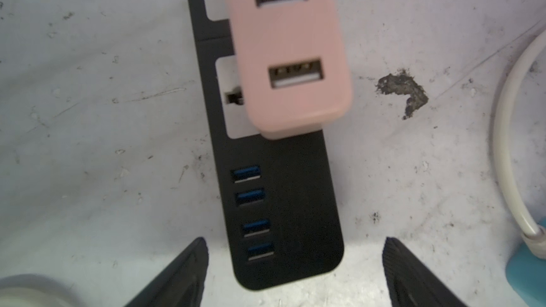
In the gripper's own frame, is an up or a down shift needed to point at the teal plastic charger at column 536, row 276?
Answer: Down.
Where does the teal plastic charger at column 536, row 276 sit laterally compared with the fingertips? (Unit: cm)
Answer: 13.1 cm right.
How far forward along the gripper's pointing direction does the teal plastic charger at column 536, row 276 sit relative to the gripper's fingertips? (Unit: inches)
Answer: 0.3 in.
